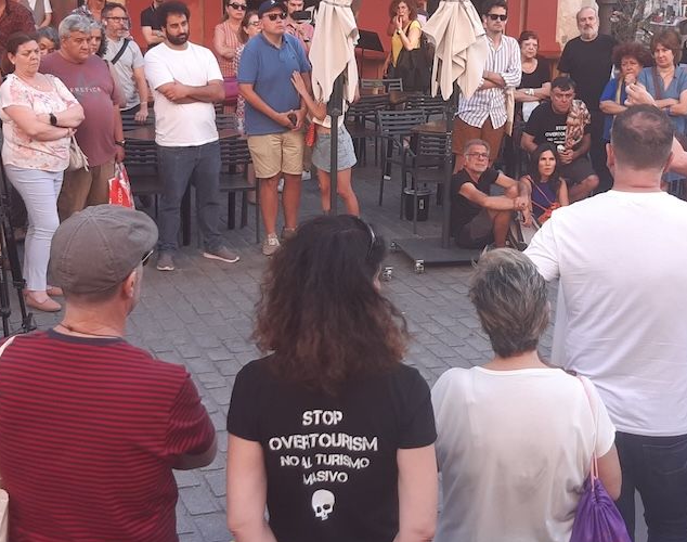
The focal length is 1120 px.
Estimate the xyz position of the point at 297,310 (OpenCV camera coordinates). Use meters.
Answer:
(-0.10, 0.09, 2.52)

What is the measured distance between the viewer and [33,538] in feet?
8.83

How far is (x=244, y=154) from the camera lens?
951 centimetres

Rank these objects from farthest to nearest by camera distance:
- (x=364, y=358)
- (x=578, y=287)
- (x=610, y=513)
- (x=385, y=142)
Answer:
(x=385, y=142) → (x=578, y=287) → (x=610, y=513) → (x=364, y=358)

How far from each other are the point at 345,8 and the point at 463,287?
2.28 meters

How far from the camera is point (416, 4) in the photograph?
620 inches

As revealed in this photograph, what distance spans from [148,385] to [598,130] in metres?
8.27

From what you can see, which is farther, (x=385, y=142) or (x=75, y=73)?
(x=385, y=142)

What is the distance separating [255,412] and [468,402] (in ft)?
2.05

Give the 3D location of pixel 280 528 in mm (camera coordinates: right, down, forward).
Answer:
(-148, 603, 2628)

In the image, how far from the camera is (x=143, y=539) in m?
2.68

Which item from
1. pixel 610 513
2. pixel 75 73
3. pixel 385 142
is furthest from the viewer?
pixel 385 142

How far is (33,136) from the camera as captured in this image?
7.03 meters

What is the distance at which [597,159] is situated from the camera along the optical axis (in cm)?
1024

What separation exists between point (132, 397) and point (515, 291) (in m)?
1.03

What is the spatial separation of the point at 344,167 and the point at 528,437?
6.22 m

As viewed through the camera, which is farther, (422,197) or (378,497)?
(422,197)

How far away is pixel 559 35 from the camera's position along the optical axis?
60.5 ft

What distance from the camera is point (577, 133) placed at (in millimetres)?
9272

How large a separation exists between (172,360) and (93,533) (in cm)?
412

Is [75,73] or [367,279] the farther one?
[75,73]

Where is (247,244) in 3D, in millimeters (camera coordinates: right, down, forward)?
(-807, -224, 9483)

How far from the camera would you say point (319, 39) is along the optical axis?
842 cm
